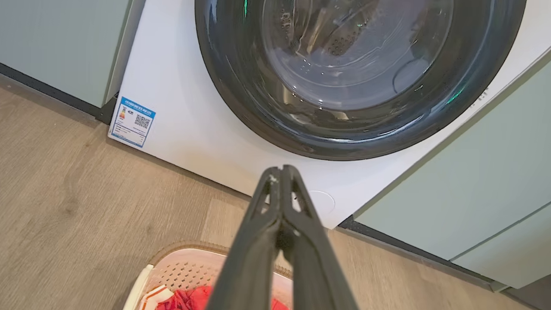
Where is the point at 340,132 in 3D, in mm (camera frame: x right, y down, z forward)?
(124, -44, 556)

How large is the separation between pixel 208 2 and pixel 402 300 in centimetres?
88.1

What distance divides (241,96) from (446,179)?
53.0 centimetres

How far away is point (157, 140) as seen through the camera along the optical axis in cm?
63.6

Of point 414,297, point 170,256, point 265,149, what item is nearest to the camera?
point 170,256

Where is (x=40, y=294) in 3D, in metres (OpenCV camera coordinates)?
(-0.339, 0.201, 0.432)

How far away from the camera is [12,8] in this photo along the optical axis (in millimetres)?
476

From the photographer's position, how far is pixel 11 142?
0.557 metres

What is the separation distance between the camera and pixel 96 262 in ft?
1.633

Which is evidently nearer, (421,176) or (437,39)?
(437,39)

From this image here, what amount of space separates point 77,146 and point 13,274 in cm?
27.2

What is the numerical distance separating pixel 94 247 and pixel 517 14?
30.39 inches

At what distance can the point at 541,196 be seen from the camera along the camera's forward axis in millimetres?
738

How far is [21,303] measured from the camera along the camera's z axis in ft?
1.358

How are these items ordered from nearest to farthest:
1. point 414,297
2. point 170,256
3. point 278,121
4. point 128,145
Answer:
point 170,256
point 278,121
point 128,145
point 414,297

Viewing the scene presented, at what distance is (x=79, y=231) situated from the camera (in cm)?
51.6

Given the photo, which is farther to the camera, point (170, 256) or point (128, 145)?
point (128, 145)

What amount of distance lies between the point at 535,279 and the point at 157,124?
1.419 meters

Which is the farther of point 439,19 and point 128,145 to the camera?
point 128,145

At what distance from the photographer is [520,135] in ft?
1.961

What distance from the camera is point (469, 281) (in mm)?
1067

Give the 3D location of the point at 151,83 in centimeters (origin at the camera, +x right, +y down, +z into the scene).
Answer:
(-23.0, -13.2, 54.3)

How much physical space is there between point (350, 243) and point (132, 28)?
2.504ft
